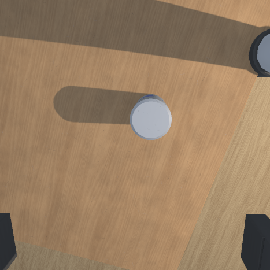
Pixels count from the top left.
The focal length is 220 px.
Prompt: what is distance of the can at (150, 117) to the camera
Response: 33.9 centimetres

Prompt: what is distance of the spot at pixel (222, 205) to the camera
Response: 137.8 centimetres

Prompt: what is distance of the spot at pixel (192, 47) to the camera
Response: 42.2 centimetres

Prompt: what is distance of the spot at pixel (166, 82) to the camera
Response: 44.2 centimetres

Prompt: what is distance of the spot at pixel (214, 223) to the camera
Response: 141.4 centimetres

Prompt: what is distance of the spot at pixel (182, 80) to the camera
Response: 43.8 centimetres

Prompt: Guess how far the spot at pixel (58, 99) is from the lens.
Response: 46.7 centimetres

